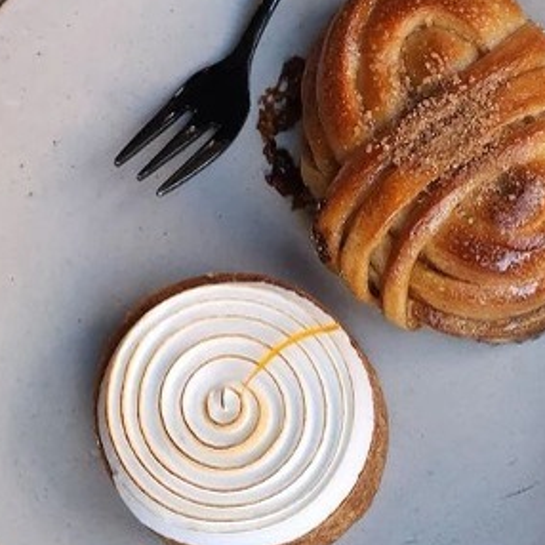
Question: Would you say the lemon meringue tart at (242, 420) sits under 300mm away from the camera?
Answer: No.

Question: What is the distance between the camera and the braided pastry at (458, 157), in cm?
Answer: 62.1

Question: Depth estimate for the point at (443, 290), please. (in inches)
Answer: 24.9

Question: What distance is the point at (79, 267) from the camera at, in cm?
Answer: 63.1

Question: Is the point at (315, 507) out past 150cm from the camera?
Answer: No.

